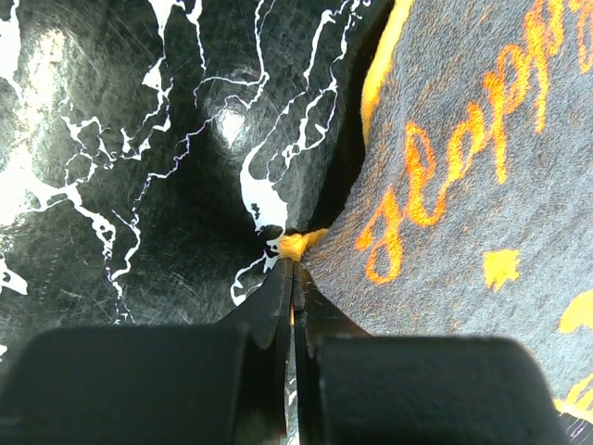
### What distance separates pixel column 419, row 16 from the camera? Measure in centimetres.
Approximately 13 centimetres.

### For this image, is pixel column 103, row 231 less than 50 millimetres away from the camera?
nope

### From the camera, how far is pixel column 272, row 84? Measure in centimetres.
That's 12 centimetres.

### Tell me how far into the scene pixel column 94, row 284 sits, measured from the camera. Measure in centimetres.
Roughly 13 centimetres.

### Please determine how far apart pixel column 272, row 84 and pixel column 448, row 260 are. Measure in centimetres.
Straight line: 13 centimetres.

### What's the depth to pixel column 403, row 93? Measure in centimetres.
About 14 centimetres.

